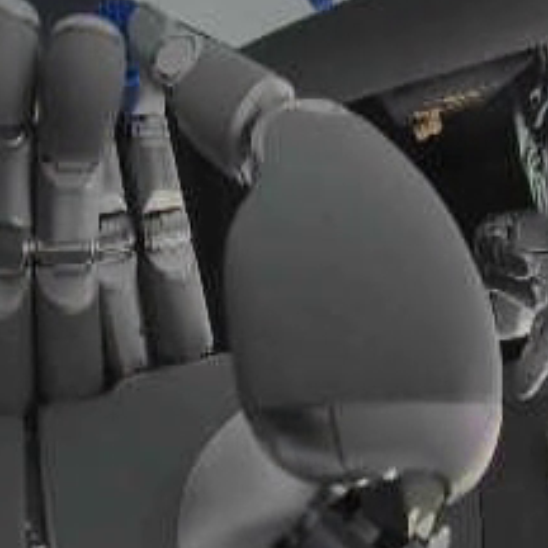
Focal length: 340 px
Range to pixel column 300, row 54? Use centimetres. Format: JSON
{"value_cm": 32.0}

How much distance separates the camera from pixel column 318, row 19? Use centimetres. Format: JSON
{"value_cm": 24.6}

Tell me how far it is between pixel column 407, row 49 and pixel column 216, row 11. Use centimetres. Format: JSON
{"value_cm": 29.2}

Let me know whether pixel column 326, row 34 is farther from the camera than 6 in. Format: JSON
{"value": true}

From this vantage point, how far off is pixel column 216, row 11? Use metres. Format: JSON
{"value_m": 0.189}

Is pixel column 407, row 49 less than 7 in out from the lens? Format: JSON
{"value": false}

